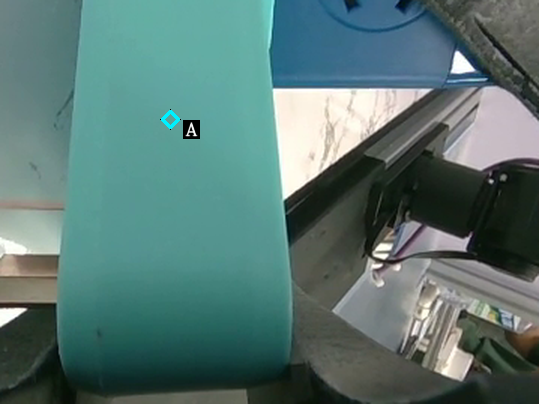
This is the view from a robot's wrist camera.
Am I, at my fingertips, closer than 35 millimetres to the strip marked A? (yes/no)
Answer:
no
